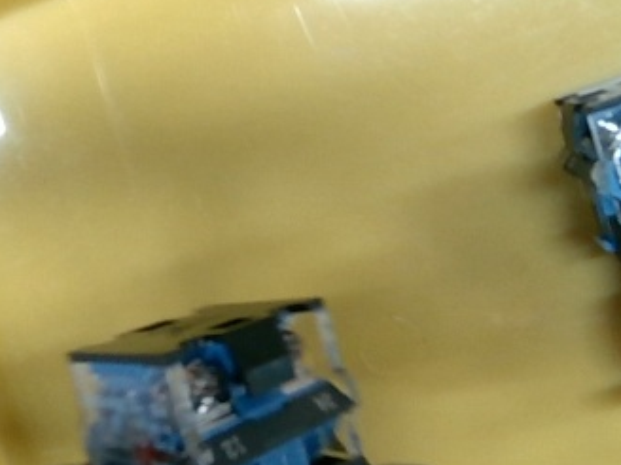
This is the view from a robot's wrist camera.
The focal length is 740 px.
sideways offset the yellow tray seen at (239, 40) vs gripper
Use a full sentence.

The side offset from the fingertips to the yellow tray seen at (239, 40) works out to 0.1 in to the right.

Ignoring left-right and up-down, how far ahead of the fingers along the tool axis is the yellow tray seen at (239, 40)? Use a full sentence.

The yellow tray seen at (239, 40) lies ahead of the gripper tips, along the gripper axis, by 0.8 in.

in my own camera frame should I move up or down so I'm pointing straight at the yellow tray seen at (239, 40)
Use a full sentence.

To be aimed dead at the yellow tray seen at (239, 40), I should move in my camera view up.

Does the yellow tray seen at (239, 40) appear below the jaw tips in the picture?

No.

